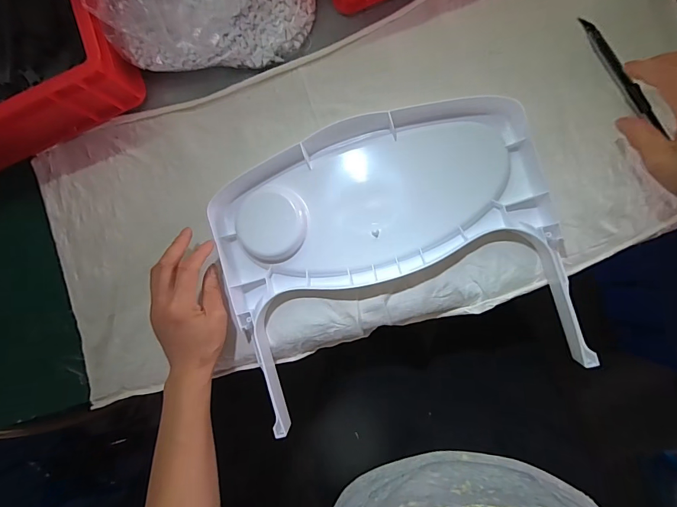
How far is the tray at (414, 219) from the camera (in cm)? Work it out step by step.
Opposite edges: (227, 299), (556, 218)
Actual size ≈ 34.6 cm
Apparent size = √((556 - 227)² + (299 - 218)²) = 339 px
Focal length ≈ 380 px
Depth = focal length × actual size / apparent size = 380 × 34.6 / 339 = 38.8 cm
